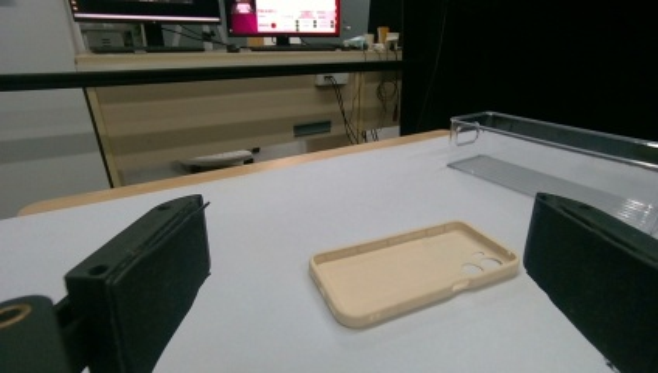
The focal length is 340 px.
range to the phone case seen at (415, 269) (cm) ... 28.6
greater camera distance (the spot at (334, 322), the spot at (165, 92)) ... spot at (165, 92)
real distance the phone case seen at (415, 269) to the spot at (360, 202) (cm) ... 13.2
larger camera distance the spot at (360, 202) or the spot at (193, 310) ... spot at (360, 202)
depth at the spot at (241, 235) (cm) ... 33.6
the spot at (149, 25) camera range (cm) ... 160.3
the spot at (165, 58) camera distance (cm) ... 124.8
